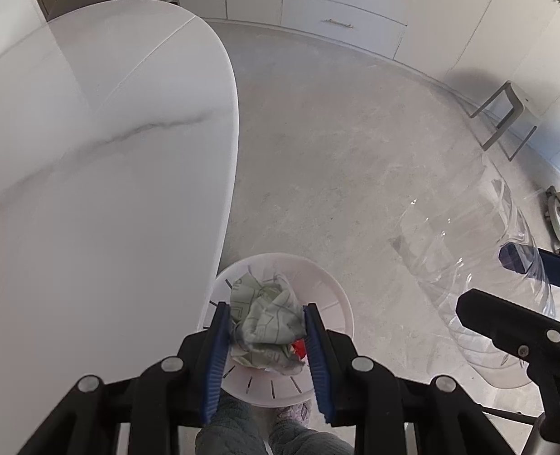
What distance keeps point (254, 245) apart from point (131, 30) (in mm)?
785

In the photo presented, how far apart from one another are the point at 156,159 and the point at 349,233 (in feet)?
2.920

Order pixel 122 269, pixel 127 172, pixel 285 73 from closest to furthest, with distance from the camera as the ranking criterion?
pixel 122 269 → pixel 127 172 → pixel 285 73

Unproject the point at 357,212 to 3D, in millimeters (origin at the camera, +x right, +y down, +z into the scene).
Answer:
(307, -63, 1080)

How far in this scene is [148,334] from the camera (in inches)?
7.28

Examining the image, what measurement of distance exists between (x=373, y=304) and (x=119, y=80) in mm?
981

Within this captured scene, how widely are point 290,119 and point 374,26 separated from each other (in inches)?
36.40

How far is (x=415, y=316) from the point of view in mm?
941

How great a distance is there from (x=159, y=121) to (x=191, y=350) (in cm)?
25.3

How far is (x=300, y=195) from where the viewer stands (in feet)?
3.558

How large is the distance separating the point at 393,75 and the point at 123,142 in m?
1.757

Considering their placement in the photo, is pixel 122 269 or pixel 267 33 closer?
pixel 122 269

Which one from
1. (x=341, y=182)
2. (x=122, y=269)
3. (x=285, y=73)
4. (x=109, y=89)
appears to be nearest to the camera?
(x=122, y=269)

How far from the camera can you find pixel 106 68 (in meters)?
0.301

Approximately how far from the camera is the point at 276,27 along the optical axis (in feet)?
5.065

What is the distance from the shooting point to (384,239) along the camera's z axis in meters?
1.048

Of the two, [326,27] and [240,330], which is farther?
[326,27]

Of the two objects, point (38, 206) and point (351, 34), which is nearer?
point (38, 206)

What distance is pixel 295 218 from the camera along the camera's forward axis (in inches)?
41.14

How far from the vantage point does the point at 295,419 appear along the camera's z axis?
2.369 ft

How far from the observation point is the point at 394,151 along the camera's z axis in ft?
4.024

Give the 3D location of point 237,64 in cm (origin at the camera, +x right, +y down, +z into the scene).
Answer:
(-22.9, -93.1, 138.0)

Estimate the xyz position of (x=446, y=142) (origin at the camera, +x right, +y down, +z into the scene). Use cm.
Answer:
(92.4, -48.5, 130.2)
